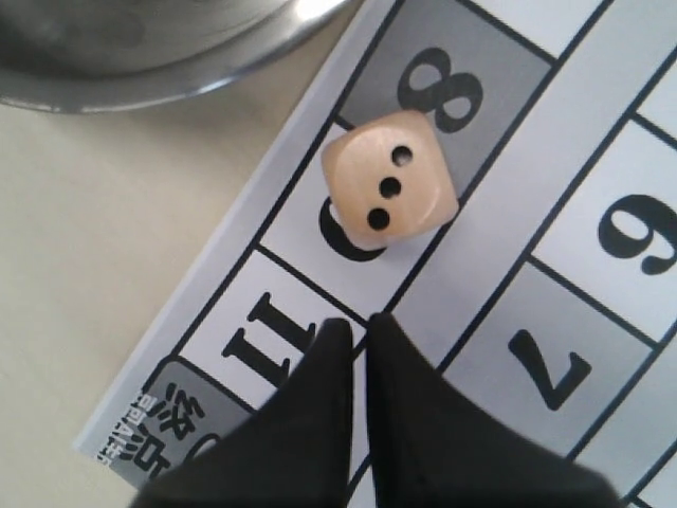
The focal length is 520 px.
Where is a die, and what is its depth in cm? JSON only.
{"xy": [386, 174], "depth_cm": 12.6}
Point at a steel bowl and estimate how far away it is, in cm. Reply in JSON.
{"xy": [74, 55], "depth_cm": 16.0}
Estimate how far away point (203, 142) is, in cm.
16.2
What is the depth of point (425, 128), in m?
0.126
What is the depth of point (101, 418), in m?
0.178
